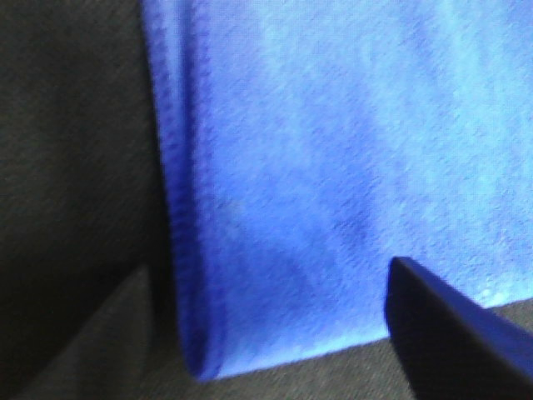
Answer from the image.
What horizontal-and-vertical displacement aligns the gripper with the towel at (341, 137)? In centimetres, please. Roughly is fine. Right: 3 cm, up: 4 cm
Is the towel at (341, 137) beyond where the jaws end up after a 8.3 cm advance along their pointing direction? No
